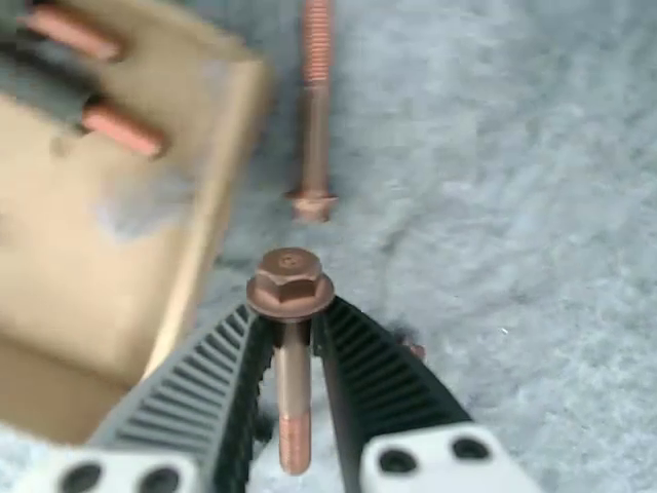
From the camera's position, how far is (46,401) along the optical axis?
0.628ft

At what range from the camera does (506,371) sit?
0.19 m

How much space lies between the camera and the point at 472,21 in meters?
0.14

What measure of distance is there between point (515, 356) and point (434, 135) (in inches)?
3.70

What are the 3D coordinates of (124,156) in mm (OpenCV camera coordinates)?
(-77, -36, 176)

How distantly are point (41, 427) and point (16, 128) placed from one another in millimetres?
115

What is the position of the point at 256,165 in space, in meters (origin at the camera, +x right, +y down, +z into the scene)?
(-0.025, -0.030, 0.163)

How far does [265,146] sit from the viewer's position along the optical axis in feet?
0.53

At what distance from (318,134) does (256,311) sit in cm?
7.1

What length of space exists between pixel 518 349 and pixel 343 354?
0.356 feet

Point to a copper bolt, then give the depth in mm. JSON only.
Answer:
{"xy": [293, 369], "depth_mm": 121}

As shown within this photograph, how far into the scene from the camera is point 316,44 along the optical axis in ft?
0.49

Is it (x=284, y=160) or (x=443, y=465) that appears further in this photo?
(x=284, y=160)

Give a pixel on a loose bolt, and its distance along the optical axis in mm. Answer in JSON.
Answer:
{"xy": [313, 123], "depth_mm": 154}

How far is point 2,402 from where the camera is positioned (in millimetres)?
185

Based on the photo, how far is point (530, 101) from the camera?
148mm

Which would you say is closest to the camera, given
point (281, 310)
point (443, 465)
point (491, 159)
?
point (443, 465)

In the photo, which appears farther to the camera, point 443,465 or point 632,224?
point 632,224

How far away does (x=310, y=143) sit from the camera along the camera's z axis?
0.16 m
